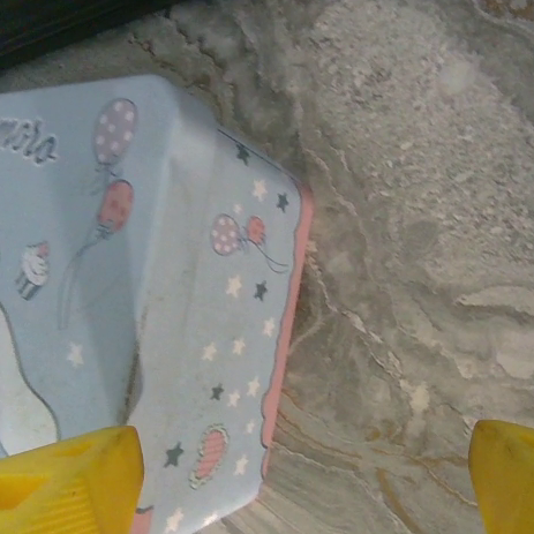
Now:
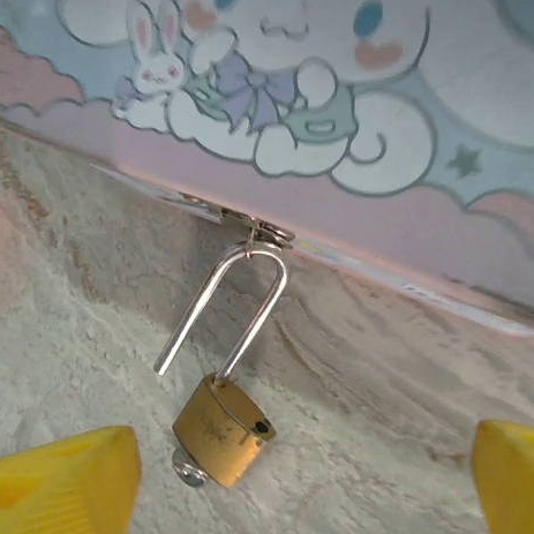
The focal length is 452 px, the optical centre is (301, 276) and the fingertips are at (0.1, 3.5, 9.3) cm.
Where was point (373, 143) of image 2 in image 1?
out of view
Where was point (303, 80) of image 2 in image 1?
out of view
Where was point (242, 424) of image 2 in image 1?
out of view
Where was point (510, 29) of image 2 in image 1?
[20, 378]
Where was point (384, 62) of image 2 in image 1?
out of view
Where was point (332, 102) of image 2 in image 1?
out of view
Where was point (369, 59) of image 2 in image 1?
out of view
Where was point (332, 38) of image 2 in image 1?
out of view
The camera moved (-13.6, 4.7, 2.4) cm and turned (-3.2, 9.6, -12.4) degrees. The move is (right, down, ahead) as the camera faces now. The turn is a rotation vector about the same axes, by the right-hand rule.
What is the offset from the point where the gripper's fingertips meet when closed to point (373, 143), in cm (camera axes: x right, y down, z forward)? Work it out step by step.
Match in image 1: out of view, so can't triangulate
Estimated depth ≈ 8.6 cm
Right of the camera = (x − centre x) × depth ÷ focal length = (373 − 301) × 8.6 ÷ 452 = 1.4 cm
Down from the camera = (y − centre y) × depth ÷ focal length = (143 − 276) × 8.6 ÷ 452 = -2.5 cm
From the fingertips = (right, down, depth) − fingertips = (1.4, -2.5, 8.6) − (0.1, 3.5, 9.3) = (1.3, -6.0, -0.7) cm
Between the fingers? no
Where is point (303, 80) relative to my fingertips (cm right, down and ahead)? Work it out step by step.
Match in image 1: out of view, so can't triangulate
Estimated depth ≈ 9.2 cm
Right of the camera = (x − centre x) × depth ÷ focal length = (303 − 301) × 9.2 ÷ 452 = 0.0 cm
Down from the camera = (y − centre y) × depth ÷ focal length = (80 − 276) × 9.2 ÷ 452 = -4.0 cm
From the fingertips = (right, down, depth) − fingertips = (0.0, -4.0, 9.2) − (0.1, 3.5, 9.3) = (-0.1, -7.5, -0.1) cm
Between the fingers? no
